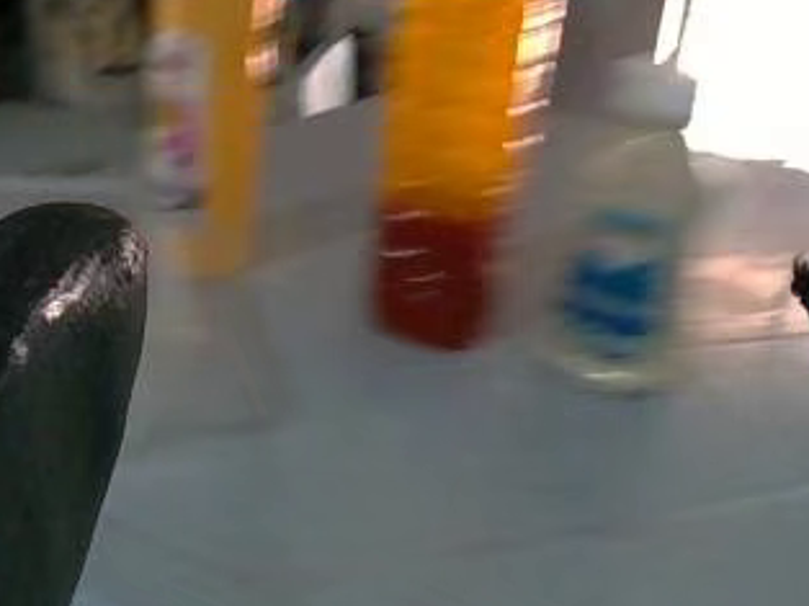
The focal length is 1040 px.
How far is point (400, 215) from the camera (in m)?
0.431
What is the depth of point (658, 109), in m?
0.404
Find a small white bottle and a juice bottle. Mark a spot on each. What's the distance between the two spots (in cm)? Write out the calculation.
Small white bottle: pixel (619, 272), depth ~ 41.3 cm
Juice bottle: pixel (483, 14), depth ~ 40.7 cm
Offset in the image plane ~ 11.5 cm
Depth offset = 41.3 - 40.7 = 0.6 cm
Distance = sqrt(offset in the image plane**2 + depth offset**2) = sqrt(11.5**2 + 0.6**2) = 11.5 cm
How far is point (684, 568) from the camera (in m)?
0.309
